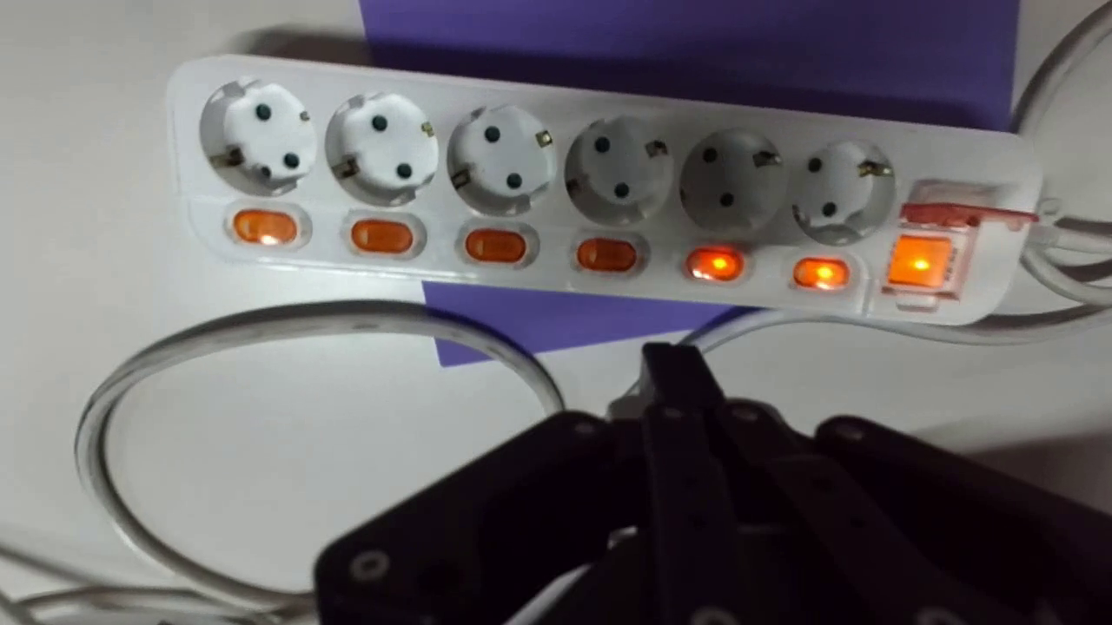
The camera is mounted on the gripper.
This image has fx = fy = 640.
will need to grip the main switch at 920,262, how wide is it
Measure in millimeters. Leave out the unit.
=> 24
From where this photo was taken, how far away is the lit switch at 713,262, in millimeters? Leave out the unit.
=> 242
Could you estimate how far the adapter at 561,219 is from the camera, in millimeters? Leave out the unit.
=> 236
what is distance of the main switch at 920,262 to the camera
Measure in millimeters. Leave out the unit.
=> 246
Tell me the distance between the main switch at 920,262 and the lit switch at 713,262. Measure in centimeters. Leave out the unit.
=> 8.1
